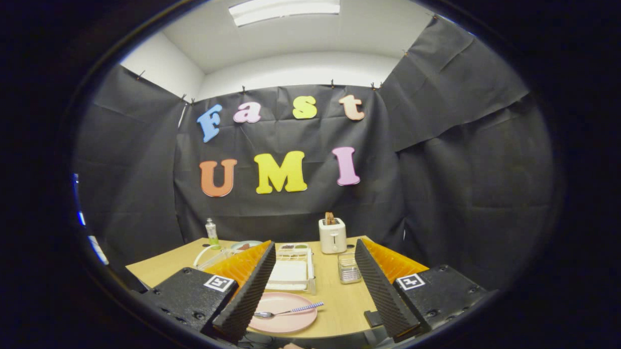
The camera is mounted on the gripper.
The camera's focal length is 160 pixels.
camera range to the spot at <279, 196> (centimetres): 104.2
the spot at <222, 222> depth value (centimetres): 96.8
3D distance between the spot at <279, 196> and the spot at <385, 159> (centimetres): 81.8
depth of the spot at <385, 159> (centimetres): 110.8
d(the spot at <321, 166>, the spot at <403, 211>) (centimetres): 71.9
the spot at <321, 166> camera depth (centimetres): 110.5
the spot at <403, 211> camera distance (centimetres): 102.6
